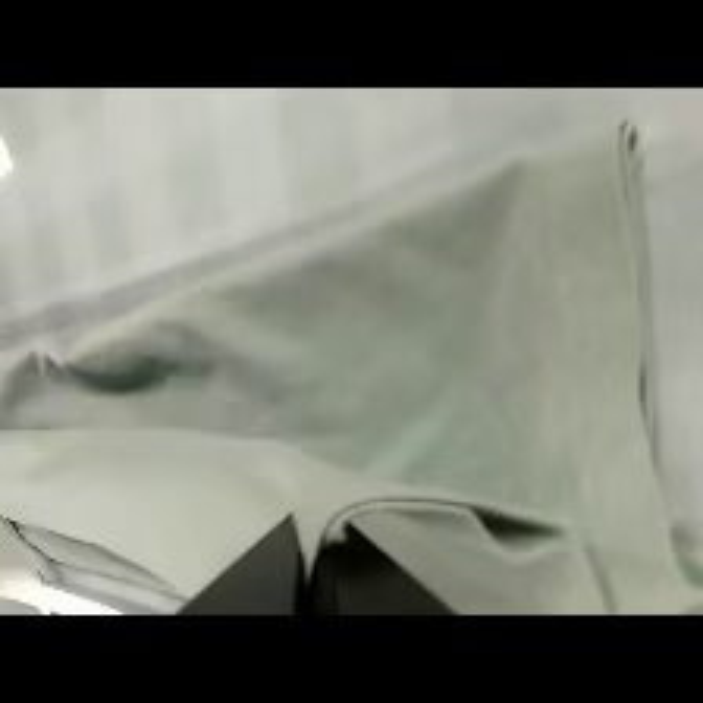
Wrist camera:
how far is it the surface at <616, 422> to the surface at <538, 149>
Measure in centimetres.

~9.0 centimetres

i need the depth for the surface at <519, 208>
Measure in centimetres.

~23.7 centimetres

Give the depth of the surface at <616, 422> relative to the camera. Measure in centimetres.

~22.6 centimetres

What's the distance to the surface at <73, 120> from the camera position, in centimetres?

~41.5 centimetres

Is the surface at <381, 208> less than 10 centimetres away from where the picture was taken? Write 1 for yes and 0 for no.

0

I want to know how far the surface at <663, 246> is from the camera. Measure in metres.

~0.205 metres

